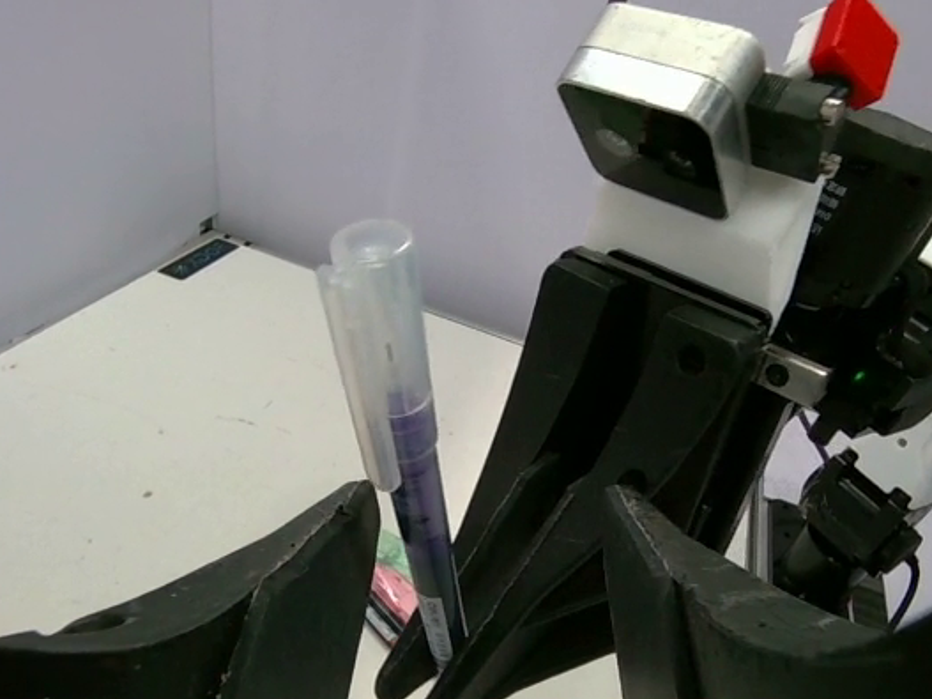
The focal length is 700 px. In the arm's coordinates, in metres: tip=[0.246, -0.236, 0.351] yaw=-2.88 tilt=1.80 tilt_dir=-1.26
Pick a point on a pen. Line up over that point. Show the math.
Pen: at (370, 285)
Going straight down, the gripper lands at: (456, 621)
Error right in the picture ≈ -0.027 m
Error up in the picture ≈ -0.016 m (as if seen from straight overhead; perspective puts the point's pixel above the landing spot)
Picture right, in the arm's axes = (cos(yaw), sin(yaw)) = (cos(-2.88), sin(-2.88)) = (-0.966, -0.259)
Picture up, in the arm's axes = (-sin(yaw), cos(yaw)) = (0.259, -0.966)
Move = error right · picture right + error up · picture up = -0.027 · (-0.966, -0.259) + (-0.016) · (0.259, -0.966) = (0.022, 0.022) m
Target = tip + move = (0.246, -0.236) + (0.022, 0.022) = (0.268, -0.214) m
Length of the move = √(0.022² + 0.022²) = 0.031 m
Lined up already (within 0.02 m)? 0.031 ≥ 0.02, so no
